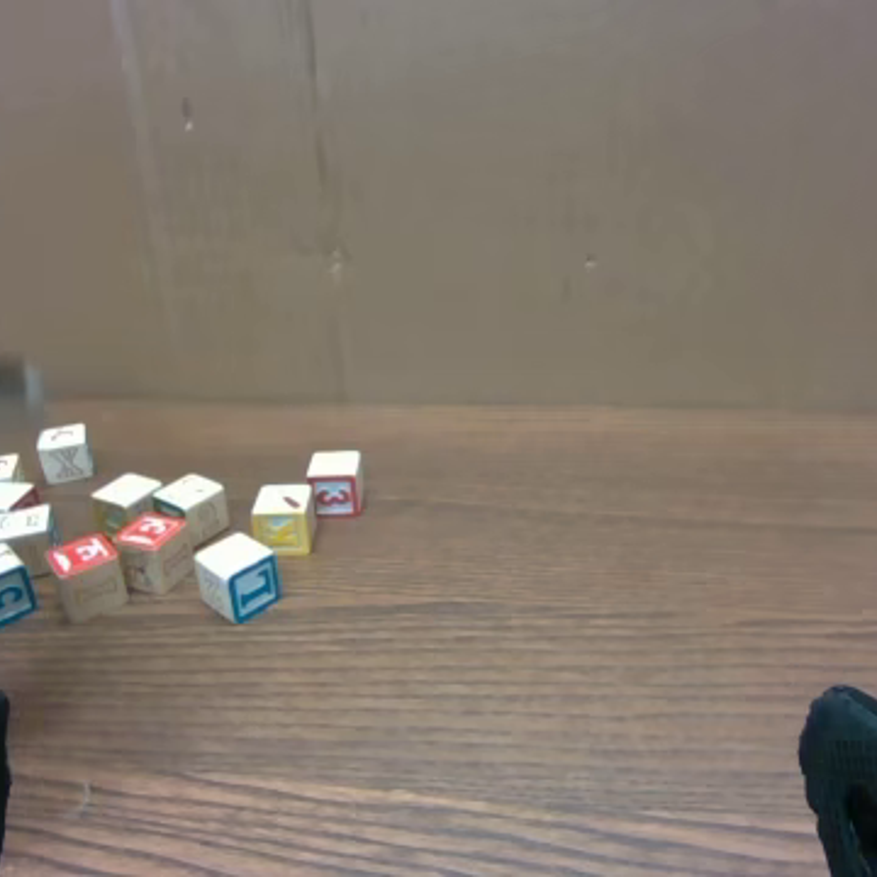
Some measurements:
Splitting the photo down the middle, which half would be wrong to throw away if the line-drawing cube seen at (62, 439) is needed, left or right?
left
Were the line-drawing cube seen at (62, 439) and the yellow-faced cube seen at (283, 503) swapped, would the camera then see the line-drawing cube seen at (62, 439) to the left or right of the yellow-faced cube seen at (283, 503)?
right
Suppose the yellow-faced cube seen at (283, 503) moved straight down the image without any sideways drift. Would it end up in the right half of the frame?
no
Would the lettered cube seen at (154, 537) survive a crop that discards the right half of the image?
yes
